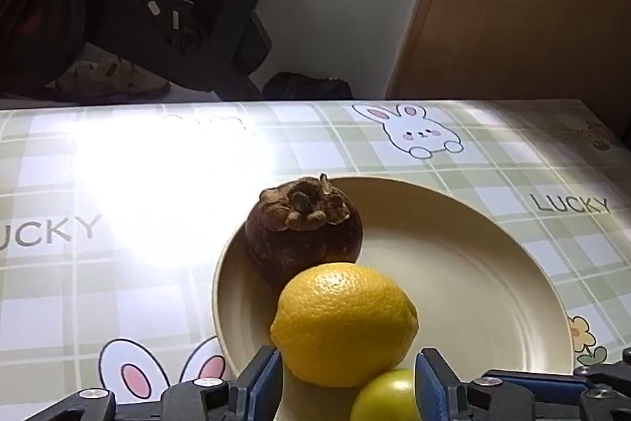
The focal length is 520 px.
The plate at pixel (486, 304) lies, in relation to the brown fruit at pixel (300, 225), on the right side of it in the image.
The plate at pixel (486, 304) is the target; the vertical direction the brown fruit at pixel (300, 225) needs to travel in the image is down.
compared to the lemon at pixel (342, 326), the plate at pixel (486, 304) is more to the right in this shot.
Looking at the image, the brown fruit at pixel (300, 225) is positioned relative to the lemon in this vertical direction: up.
